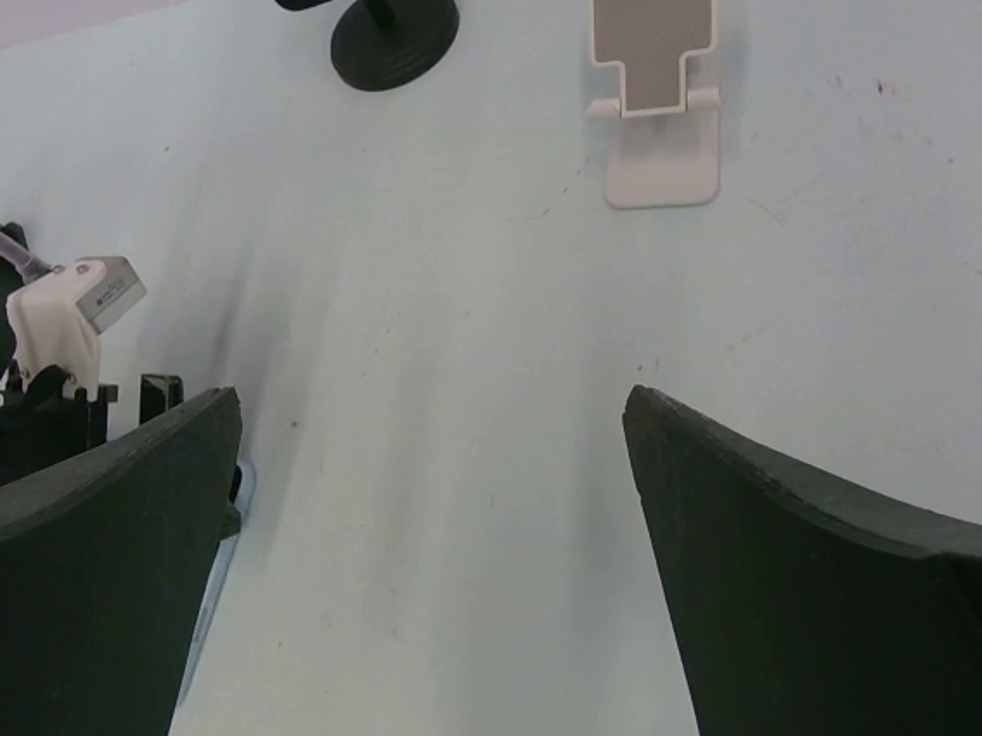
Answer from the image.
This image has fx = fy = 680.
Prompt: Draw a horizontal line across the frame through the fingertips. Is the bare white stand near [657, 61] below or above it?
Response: above

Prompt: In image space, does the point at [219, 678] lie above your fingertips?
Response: no

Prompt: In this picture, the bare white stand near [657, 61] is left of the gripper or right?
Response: right

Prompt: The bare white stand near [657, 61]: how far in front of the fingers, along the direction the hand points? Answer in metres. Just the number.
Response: 0.252

